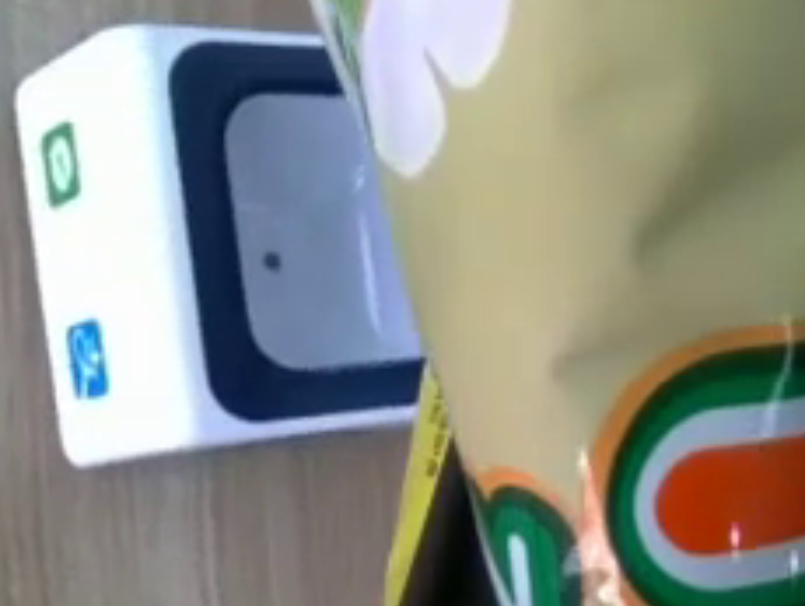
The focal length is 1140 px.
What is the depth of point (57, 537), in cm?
28.1
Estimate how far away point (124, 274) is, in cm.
25.1
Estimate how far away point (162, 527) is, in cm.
29.8
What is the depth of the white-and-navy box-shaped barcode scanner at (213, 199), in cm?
24.8
